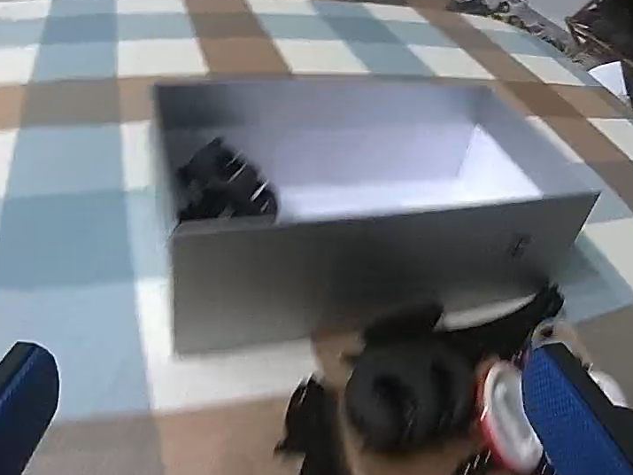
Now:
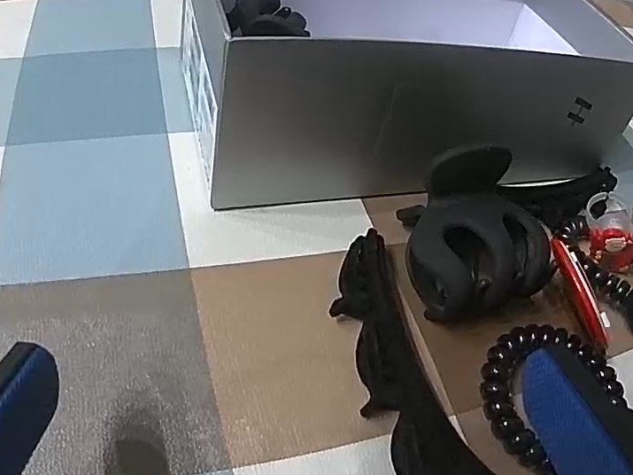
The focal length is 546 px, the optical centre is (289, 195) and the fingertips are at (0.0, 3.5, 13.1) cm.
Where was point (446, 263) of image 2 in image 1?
[375, 408]
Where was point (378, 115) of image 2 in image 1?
[318, 276]
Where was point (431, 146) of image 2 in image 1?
[374, 292]
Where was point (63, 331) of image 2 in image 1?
[45, 466]
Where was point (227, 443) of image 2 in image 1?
out of view
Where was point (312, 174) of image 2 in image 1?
[265, 321]
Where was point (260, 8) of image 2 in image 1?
[216, 162]
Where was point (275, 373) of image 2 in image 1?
out of view
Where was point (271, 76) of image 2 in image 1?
[215, 258]
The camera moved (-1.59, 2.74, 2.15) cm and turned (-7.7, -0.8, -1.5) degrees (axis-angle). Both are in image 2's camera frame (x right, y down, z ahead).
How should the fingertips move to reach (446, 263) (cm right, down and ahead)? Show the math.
In image 1: (375, 408)
Lens distortion: large, but it mostly cancels out here
Corrected for the turn = (375, 408) rotated by (7.7, 0.8, 1.5) degrees = (375, 330)
Parallax in x = 375 - 446 = -71 px
Pixels from centre = 375 - 289 = 86 px
Depth = (focal length * move right - pixels from centre * move ahead) / parallax = (546 * (-1.59) - 86 * 2.15) / (-71) = (-868.14 - 184.9) / (-71) = -1053.04 / (-71) = 14.8 cm
Right of the camera ~ 4.4 cm
Down from the camera ~ 1.9 cm
From the fingertips = (right, down, depth) - fingertips = (4.4, 1.9, 14.8) - (0.0, 3.5, 13.1) = (4.4, -1.6, 1.7) cm
Between the fingers? no
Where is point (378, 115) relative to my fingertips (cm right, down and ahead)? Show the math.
In image 1: (318, 276)
Lens distortion: small
Corrected for the turn = (318, 276) rotated by (7.7, 0.8, 1.5) degrees = (324, 203)
Parallax in y = 203 - 115 = 88 px
Pixels from centre = 203 - 195 = 8 px
Depth = (focal length * move down - pixels from centre * move ahead) / parallax = (546 * 2.74 - 8 * 2.15) / 88 = (1496.04 - 17.2) / 88 = 1478.84 / 88 = 16.8 cm
Right of the camera = (x - centre x) * depth / focal length = (378 - 289) * 16.8 / 546 = 2.7 cm
Down from the camera = (y - centre y) * depth / focal length = (115 - 195) * 16.8 / 546 = -2.5 cm
From the fingertips = (right, down, depth) - fingertips = (2.7, -2.5, 16.8) - (0.0, 3.5, 13.1) = (2.7, -6.0, 3.7) cm
Between the fingers? no
